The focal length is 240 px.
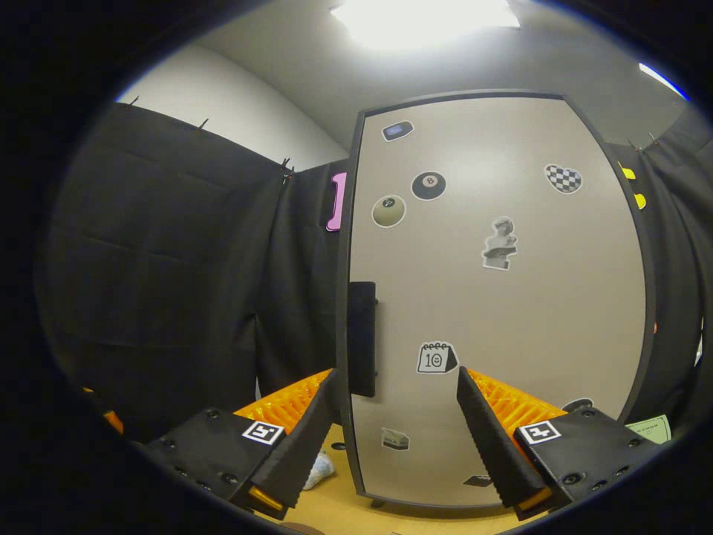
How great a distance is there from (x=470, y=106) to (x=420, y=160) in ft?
0.494

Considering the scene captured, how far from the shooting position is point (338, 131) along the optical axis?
223.9cm

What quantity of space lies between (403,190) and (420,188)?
0.86 inches

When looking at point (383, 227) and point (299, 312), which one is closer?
point (383, 227)

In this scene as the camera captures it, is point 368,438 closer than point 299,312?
Yes

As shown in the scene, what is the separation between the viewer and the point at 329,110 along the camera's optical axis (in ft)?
6.279

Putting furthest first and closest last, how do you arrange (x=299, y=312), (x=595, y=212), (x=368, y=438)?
1. (x=299, y=312)
2. (x=368, y=438)
3. (x=595, y=212)

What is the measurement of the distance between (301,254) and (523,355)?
0.996m

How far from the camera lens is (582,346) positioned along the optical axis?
0.457ft

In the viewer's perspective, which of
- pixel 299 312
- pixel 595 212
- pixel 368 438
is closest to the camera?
pixel 595 212

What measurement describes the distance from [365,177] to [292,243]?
0.849 m

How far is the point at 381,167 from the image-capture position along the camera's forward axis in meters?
0.313

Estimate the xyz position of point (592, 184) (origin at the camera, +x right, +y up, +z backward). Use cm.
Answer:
(26.0, 11.5, -15.1)

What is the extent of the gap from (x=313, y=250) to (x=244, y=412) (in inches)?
38.78

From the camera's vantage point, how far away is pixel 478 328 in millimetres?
208

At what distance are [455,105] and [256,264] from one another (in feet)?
3.734

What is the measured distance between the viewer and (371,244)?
0.293 m

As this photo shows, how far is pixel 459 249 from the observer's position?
0.234 m

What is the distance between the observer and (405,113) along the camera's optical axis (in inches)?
12.52

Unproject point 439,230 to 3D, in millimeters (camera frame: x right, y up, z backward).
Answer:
(91, 47, -250)

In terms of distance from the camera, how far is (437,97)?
292mm

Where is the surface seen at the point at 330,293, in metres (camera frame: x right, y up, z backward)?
(-0.107, -0.118, -0.937)
